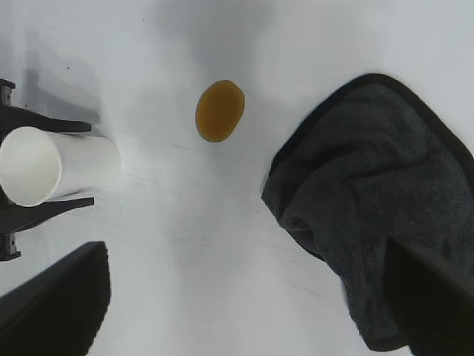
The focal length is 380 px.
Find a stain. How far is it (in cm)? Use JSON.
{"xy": [220, 110], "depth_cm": 32.4}
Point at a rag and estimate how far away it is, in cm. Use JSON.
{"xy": [378, 186], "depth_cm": 26.6}
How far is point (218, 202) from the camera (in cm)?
32.8
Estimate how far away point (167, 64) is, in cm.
34.7
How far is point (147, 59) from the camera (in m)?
0.356
